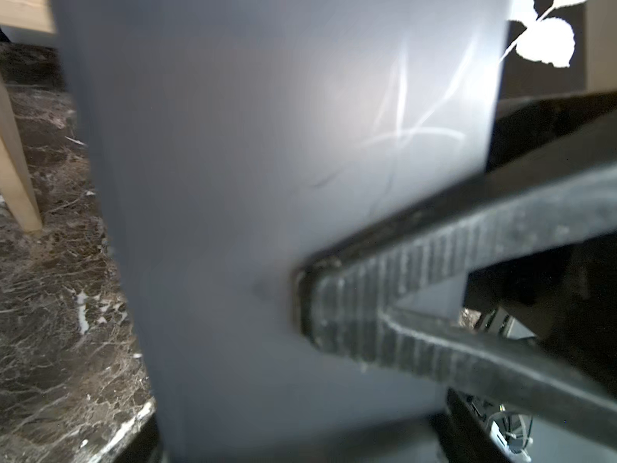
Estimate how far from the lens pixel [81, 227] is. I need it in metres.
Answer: 0.297 metres
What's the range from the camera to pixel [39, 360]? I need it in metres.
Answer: 0.233 metres
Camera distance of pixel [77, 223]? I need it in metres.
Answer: 0.297 metres
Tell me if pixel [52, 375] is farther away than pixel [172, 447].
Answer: Yes
